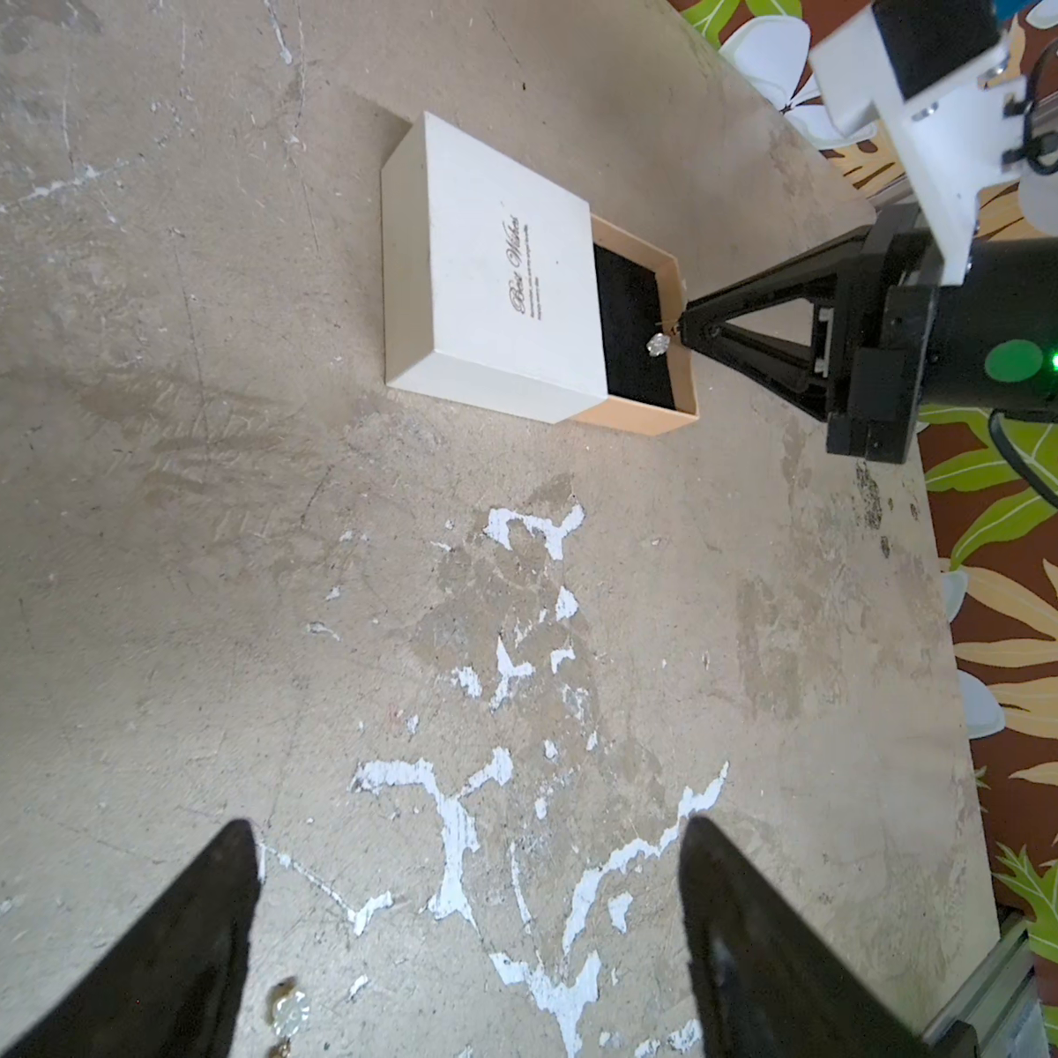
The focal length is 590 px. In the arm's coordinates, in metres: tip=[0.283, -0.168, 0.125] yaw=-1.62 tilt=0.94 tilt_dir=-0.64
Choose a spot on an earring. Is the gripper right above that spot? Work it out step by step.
Earring: at (659, 343)
Going straight down, the gripper lands at: (255, 779)
Offset right in the image ≈ 0.182 m
Offset up in the image ≈ 0.190 m
Image right, in the arm's axes = (cos(yaw), sin(yaw)) = (cos(-1.62), sin(-1.62)) = (-0.049, -0.999)
Image up, in the arm's axes = (-sin(yaw), cos(yaw)) = (0.999, -0.049)
Move = offset right × image right + offset up × image up = 0.182 × (-0.049, -0.999) + 0.190 × (0.999, -0.049) = (0.181, -0.191) m
Target = tip + move = (0.283, -0.168) + (0.181, -0.191) = (0.464, -0.359) m
Length of the move = √(0.181² + (-0.191)²) = 0.263 m
Lined up (within 0.02 m)? 0.263 ≥ 0.02, so no
